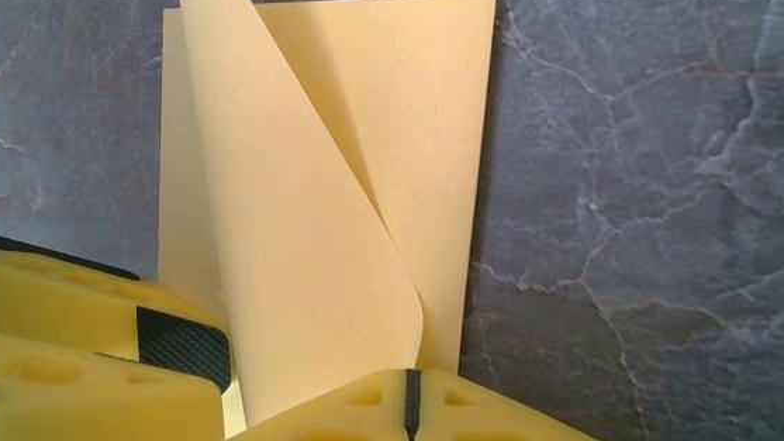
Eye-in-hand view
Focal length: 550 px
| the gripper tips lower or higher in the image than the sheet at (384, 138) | lower |
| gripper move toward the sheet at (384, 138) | 0.6 cm to the left, 3.8 cm up and 2.3 cm forward |
